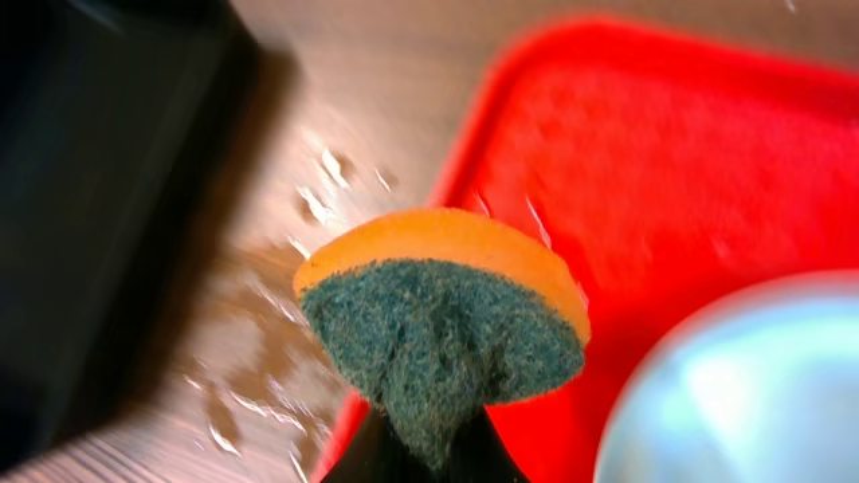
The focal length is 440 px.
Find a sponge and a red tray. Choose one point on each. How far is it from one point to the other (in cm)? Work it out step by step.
Sponge: at (443, 307), depth ≈ 7.1 cm
Red tray: at (658, 149), depth ≈ 20.4 cm
Difference across the image ≈ 11.9 cm
Depth difference = 20.4 - 7.1 = 13.3 cm
Straight-line distance = sqrt(difference across the image^2 + depth difference^2) = sqrt(11.9^2 + 13.3^2) = 17.8 cm
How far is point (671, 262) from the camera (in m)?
0.19
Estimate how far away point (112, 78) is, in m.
0.28
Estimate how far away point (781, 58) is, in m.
0.20
